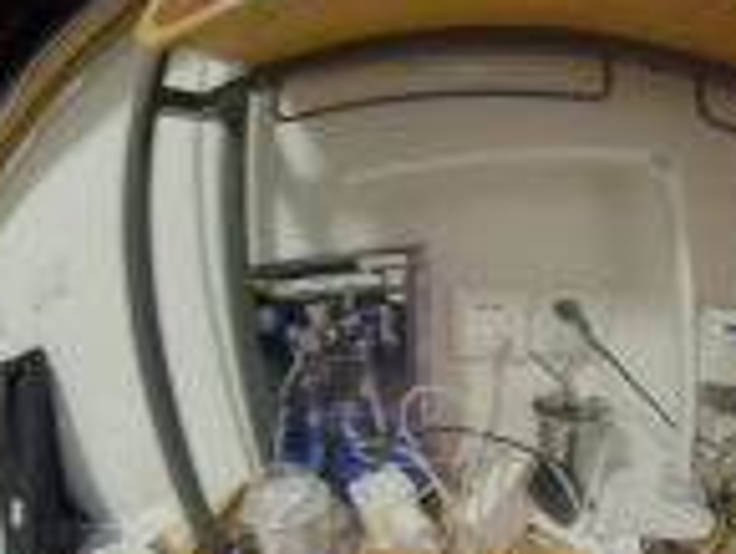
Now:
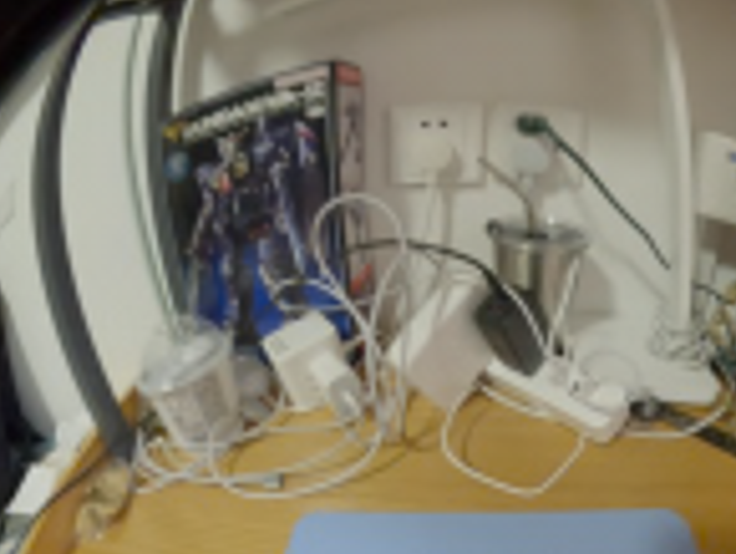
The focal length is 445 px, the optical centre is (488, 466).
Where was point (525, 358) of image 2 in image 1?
[563, 514]
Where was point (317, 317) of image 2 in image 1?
[396, 472]
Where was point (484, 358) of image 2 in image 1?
[532, 512]
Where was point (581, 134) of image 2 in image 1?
[606, 315]
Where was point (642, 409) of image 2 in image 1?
[652, 549]
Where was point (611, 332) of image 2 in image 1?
[628, 481]
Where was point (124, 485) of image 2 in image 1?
out of view
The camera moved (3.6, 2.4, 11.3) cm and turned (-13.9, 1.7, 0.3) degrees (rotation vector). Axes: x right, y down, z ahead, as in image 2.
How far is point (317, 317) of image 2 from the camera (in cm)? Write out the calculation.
In image 1: (396, 472)
Lens distortion: too large to triangulate
Depth by eye: about 37.2 cm
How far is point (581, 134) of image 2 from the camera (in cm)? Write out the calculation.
In image 1: (606, 315)
Lens distortion: too large to triangulate
Depth by eye: about 33.0 cm
